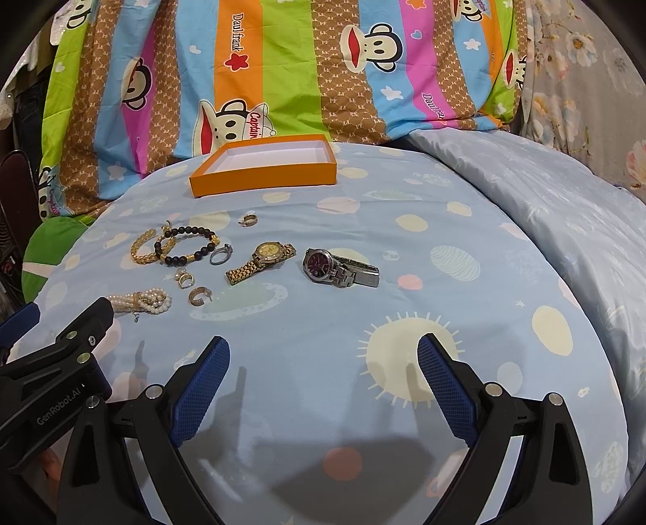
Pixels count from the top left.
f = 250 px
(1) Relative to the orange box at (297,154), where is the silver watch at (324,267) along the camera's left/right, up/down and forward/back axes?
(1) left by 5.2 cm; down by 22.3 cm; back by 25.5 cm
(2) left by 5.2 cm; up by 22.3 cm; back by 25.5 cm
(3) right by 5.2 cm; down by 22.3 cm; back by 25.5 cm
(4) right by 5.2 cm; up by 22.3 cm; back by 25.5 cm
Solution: 3
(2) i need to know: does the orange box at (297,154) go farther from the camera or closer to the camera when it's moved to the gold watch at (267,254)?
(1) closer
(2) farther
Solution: 1
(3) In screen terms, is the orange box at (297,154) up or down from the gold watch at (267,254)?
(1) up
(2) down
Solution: 1
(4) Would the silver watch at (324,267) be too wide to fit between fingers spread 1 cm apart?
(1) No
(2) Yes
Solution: 2
